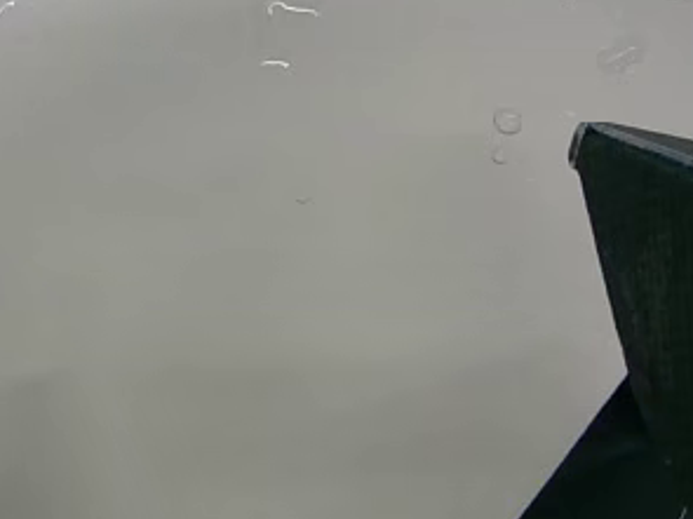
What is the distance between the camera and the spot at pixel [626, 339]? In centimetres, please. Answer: Maybe 9.3 centimetres.
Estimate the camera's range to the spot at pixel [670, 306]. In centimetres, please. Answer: About 8.5 centimetres from the camera.
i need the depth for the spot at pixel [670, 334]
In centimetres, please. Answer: Roughly 8.5 centimetres from the viewpoint.
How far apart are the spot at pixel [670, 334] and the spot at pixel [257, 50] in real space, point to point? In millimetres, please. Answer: ~90 millimetres
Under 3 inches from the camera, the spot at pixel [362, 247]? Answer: No
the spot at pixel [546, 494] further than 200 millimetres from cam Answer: No
